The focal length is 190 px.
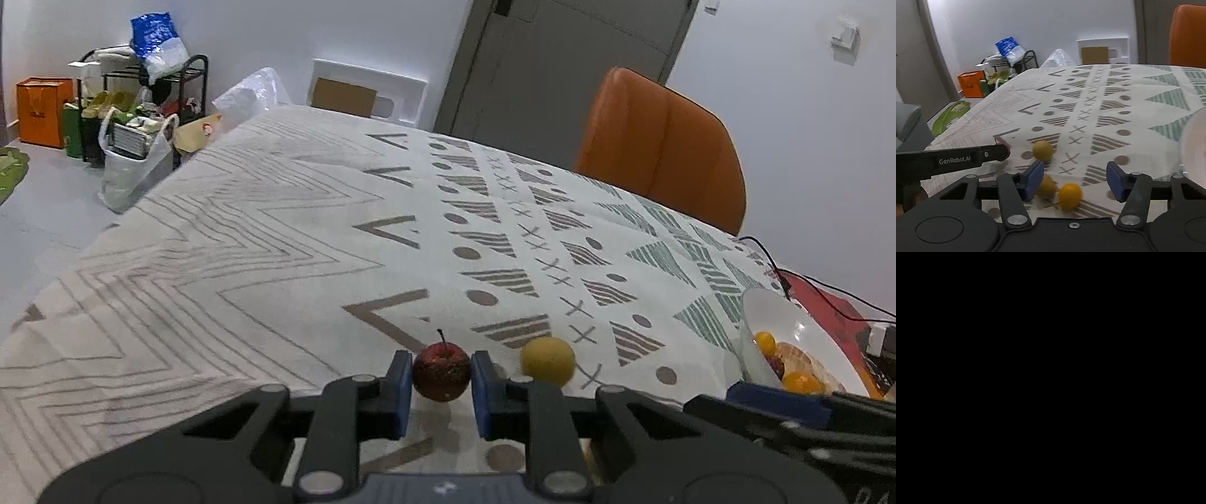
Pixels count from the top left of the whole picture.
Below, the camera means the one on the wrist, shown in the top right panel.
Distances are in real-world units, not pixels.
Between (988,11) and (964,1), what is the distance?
41.5 centimetres

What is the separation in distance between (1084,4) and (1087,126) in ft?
5.004

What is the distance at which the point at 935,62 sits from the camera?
2.265 meters

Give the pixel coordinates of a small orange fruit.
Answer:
[1069, 196]

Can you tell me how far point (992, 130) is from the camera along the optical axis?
0.329 m

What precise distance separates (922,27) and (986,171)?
109.57 inches

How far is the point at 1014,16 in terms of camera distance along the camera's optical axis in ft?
5.592

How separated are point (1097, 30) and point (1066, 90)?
4.485ft

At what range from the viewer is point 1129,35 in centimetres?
137.8

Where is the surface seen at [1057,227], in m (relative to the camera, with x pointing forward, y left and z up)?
(0.056, -0.001, -0.032)

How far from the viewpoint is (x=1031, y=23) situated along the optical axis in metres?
1.683

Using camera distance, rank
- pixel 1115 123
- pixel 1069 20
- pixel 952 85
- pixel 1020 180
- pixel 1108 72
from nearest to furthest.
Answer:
pixel 1020 180 < pixel 1115 123 < pixel 1108 72 < pixel 1069 20 < pixel 952 85

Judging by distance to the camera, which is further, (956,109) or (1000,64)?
(956,109)

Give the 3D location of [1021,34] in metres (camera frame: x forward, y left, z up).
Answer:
(1.796, 0.317, 0.919)

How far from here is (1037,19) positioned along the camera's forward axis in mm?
1634

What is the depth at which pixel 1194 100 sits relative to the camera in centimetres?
25.5

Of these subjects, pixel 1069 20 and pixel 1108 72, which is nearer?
pixel 1108 72

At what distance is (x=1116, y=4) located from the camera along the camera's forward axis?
1.264 metres
